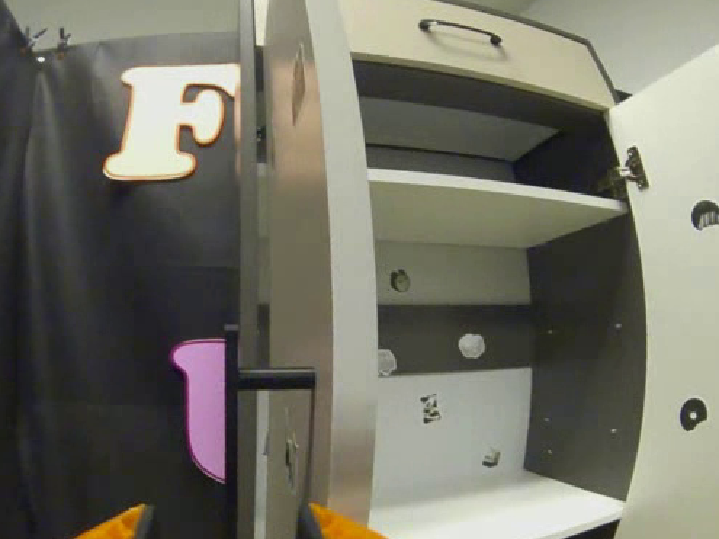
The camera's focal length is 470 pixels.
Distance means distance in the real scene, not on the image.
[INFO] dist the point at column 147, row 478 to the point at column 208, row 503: 11 cm.
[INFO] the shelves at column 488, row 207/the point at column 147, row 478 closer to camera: The shelves at column 488, row 207.
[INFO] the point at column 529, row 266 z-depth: 77 cm.
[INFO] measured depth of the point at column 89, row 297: 64 cm.
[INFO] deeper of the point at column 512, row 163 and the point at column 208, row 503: The point at column 512, row 163.
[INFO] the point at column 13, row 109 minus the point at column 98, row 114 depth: -11 cm.
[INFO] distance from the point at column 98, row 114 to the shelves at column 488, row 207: 68 cm.
